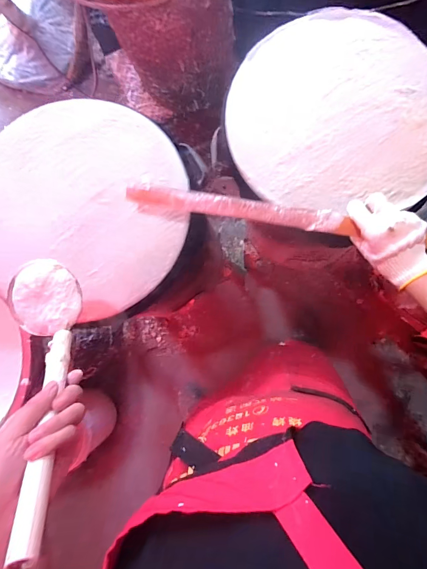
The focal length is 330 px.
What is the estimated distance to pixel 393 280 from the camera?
0.442 m

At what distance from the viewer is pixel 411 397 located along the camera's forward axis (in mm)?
1187

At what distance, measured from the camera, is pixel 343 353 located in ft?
4.377

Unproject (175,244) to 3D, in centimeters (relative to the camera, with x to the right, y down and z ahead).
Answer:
(-5.7, -6.5, 54.6)

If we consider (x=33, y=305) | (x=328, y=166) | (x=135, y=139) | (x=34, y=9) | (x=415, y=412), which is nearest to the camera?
(x=33, y=305)

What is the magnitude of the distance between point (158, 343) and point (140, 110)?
838 millimetres

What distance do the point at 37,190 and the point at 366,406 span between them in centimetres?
133.3

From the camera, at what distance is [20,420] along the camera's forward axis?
31.8 centimetres

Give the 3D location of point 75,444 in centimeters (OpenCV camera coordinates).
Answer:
(-44.2, 52.5, 112.5)

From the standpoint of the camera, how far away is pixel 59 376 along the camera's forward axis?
0.380 meters

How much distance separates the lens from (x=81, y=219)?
57.2cm

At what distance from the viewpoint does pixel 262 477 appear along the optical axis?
253 mm

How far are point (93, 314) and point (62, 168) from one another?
0.260 m

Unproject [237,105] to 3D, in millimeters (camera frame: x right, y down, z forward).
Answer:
(44, -302, 551)

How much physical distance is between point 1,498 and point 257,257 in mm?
984

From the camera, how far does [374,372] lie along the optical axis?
1.264 meters

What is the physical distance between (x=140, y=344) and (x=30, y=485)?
1104mm

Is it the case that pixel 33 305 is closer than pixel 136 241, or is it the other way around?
pixel 33 305

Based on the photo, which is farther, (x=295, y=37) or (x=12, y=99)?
(x=12, y=99)

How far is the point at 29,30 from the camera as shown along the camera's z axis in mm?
1482

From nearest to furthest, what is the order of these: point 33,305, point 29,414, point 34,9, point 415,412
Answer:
point 29,414 → point 33,305 → point 415,412 → point 34,9

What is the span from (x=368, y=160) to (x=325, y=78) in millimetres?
161
